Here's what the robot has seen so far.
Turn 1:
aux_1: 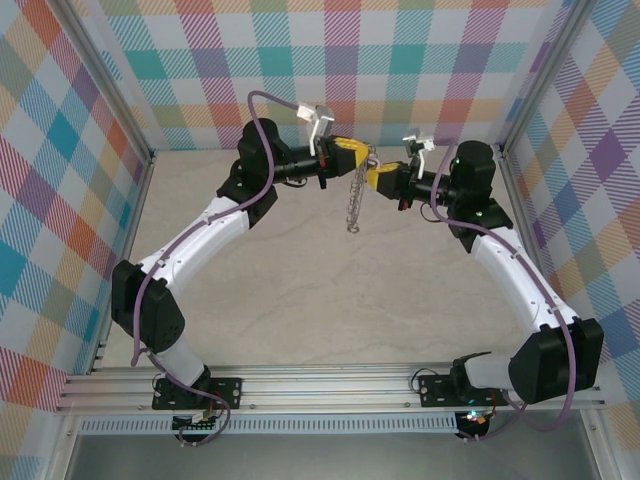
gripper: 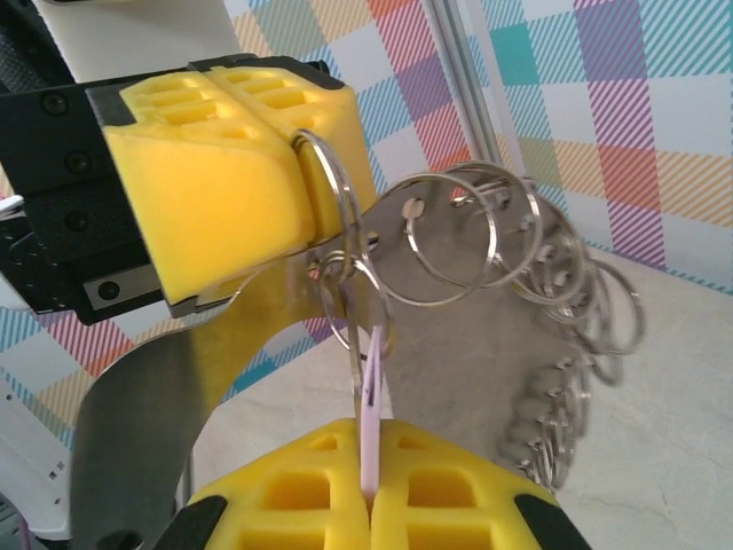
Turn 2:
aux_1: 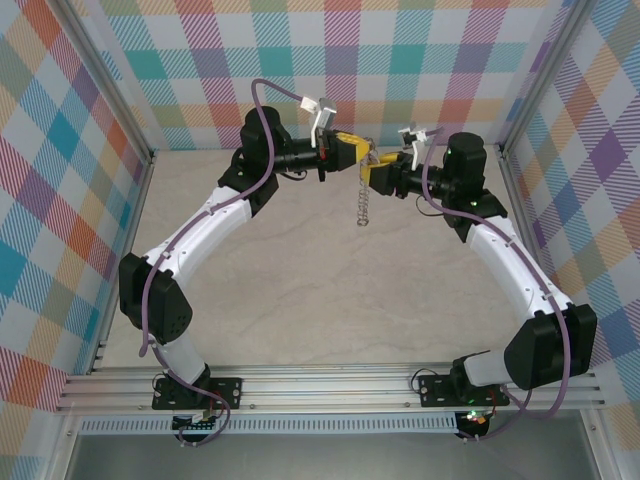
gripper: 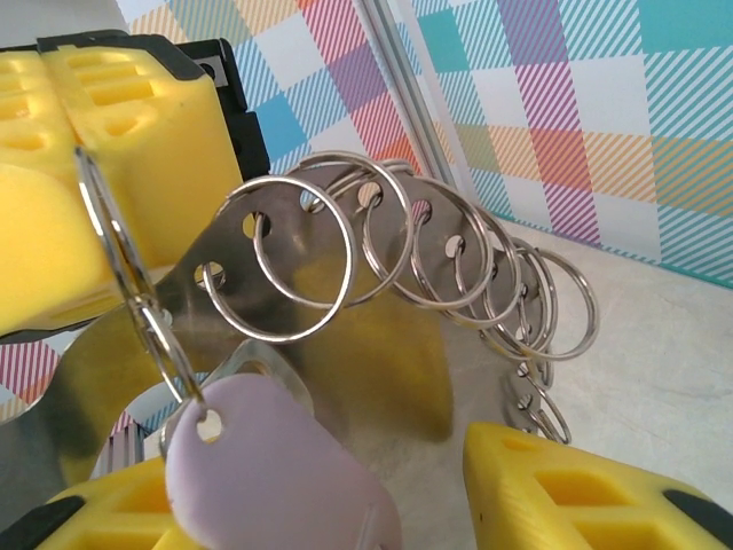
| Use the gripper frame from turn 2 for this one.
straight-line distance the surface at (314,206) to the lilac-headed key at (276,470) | 0.050 metres |
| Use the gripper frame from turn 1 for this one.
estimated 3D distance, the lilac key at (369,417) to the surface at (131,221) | 0.097 metres |
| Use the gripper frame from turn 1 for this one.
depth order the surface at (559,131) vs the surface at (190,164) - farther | the surface at (559,131) |
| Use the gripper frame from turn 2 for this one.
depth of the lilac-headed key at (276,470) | 0.058 metres |
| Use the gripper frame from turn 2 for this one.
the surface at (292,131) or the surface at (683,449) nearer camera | the surface at (683,449) |
